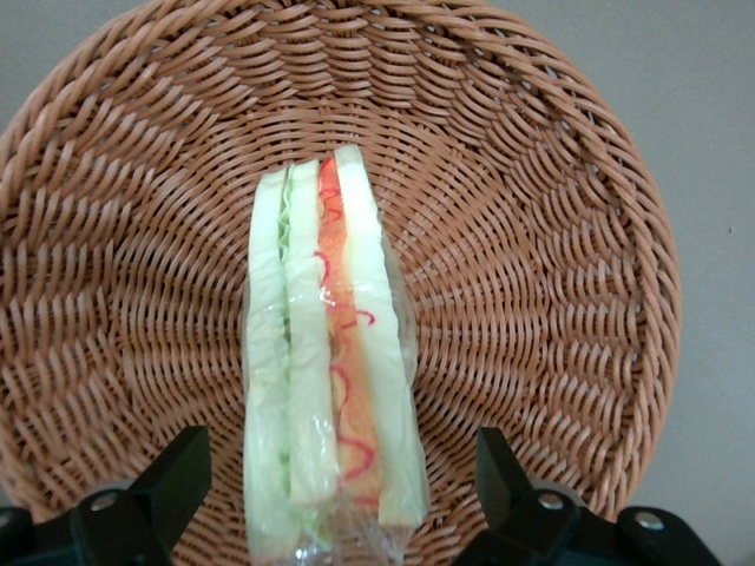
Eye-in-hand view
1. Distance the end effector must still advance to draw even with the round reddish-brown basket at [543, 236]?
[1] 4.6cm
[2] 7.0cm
[2] 7.0cm
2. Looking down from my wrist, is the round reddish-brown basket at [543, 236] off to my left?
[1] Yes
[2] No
[2] No
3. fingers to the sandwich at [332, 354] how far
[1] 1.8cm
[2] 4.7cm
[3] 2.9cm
[2] 4.7cm
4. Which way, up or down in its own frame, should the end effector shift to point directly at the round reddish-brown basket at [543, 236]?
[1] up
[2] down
[1] up
